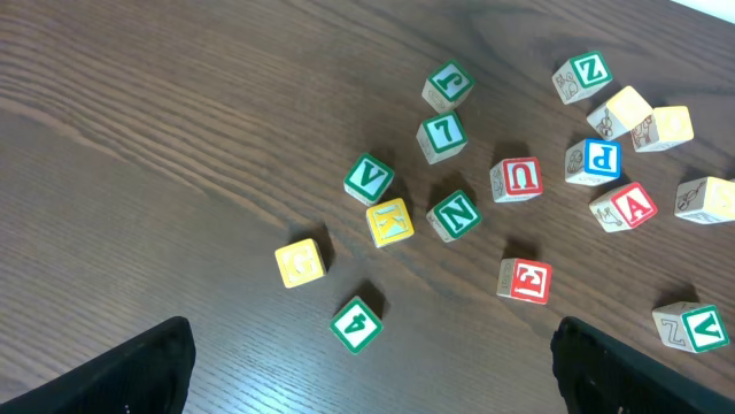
Work out how far the plain-looking yellow block at column 296, row 257 is from the camera's viewpoint. [cm] Round it.

That's 28 centimeters.

Need the left-right offset of the plain-looking yellow block at column 296, row 257 wrt the fingertips. [cm] Round it.

Approximately 5 centimeters to the left.

Is the red-lettered cube at column 524, row 281 sitting left or right of the fingertips?

Right, I think.

Tell me the along-axis distance from the gripper's tips to the red-lettered cube at column 524, row 281. [cm] Round it.

It's 16 centimeters.

